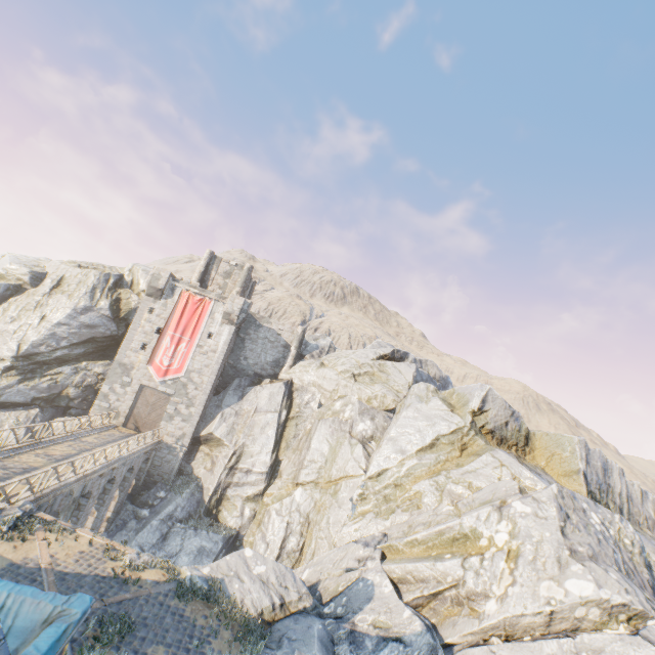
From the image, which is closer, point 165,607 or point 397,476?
point 165,607

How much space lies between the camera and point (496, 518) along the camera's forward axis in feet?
44.0

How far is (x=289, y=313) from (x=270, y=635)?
64.5 metres

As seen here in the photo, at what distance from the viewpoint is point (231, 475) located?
90.9 ft

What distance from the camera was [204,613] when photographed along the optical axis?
11.0 metres

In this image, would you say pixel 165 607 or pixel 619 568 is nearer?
pixel 165 607

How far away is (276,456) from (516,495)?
1917 centimetres

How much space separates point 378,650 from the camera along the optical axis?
9.73 meters

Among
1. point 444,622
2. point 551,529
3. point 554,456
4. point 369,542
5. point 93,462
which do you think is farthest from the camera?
point 554,456

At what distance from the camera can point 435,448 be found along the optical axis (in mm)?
21516

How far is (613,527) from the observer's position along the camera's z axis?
15195mm

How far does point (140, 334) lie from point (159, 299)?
3.67 metres

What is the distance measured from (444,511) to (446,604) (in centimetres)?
483

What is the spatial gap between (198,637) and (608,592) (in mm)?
12760

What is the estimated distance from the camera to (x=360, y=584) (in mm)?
12961

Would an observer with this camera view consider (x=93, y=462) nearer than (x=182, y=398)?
Yes

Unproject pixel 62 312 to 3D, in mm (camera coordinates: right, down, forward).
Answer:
(-24285, -1362, 30062)

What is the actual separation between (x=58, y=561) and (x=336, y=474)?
15.2 metres

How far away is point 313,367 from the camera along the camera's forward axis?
109ft

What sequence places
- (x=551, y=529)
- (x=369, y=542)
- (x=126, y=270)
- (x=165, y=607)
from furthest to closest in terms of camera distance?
(x=126, y=270), (x=369, y=542), (x=551, y=529), (x=165, y=607)

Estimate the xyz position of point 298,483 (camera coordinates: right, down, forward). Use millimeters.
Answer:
(-2118, 11333, 23781)

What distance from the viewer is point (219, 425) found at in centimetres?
3031

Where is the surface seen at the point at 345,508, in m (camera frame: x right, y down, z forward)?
(1.11, 11.20, 20.31)
